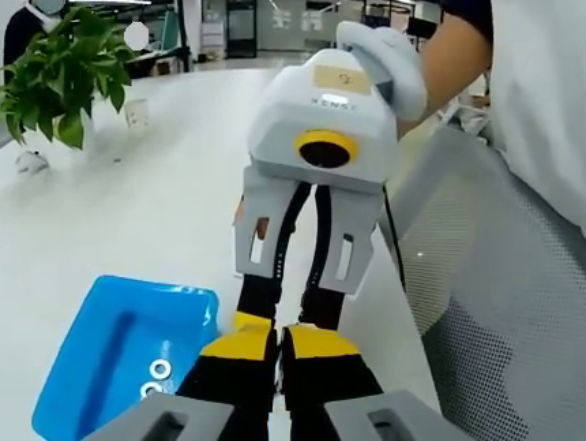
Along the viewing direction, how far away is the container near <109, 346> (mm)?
214 mm
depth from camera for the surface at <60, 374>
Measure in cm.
14.5 cm
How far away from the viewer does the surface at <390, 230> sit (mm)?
377 mm
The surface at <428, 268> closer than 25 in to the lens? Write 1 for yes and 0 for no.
1
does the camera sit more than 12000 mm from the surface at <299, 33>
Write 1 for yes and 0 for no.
0
